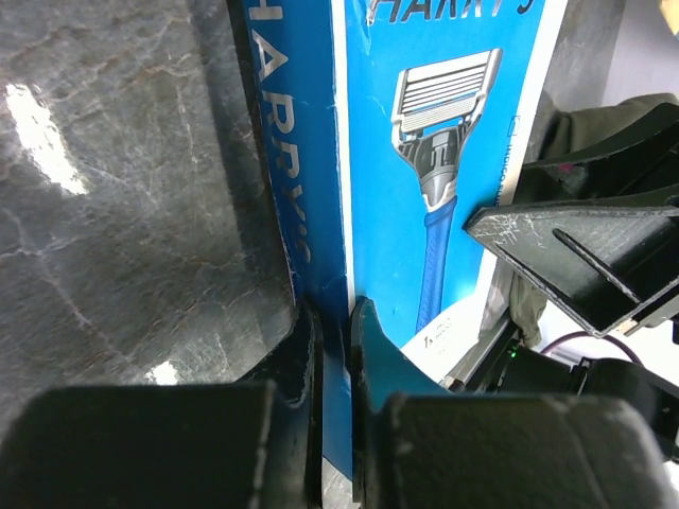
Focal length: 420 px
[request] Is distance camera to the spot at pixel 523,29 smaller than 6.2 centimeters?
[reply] no
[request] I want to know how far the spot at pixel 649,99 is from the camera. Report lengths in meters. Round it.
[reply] Maybe 0.37 meters.
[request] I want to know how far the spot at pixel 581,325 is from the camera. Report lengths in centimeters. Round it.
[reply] Estimated at 19 centimeters.
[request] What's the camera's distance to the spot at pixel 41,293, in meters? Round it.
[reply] Around 0.09 meters.
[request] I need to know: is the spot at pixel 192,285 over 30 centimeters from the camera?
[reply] no
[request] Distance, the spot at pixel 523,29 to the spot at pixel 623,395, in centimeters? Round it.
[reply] It comes to 33 centimeters.
